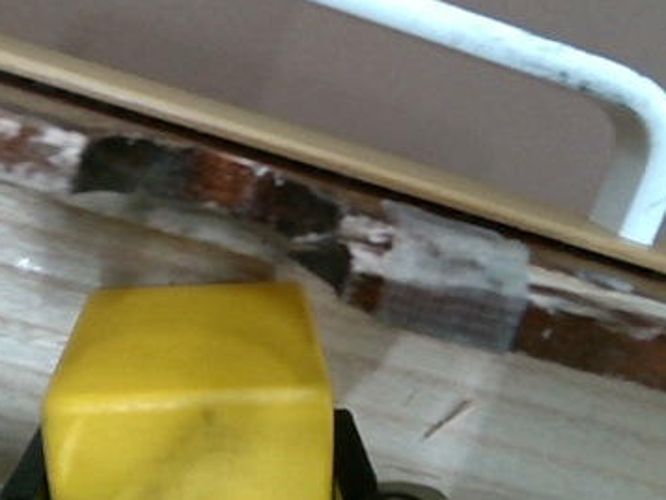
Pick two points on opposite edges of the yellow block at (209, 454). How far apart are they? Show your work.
True size ≈ 4.9 cm
Endpoints: (45, 454), (331, 454)
Size in the image = 331 - 45 = 286 px
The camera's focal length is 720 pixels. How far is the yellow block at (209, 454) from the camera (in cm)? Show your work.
Depth = focal length * true size / size in the image = 720 * 4.9 / 286 = 12.3 cm
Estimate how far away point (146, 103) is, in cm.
12.1
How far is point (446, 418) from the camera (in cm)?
18.1
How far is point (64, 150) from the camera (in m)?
0.094
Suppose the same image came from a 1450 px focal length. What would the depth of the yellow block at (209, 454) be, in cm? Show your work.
Depth = focal length * true size / size in the image = 1450 * 4.9 / 286 = 24.8 cm
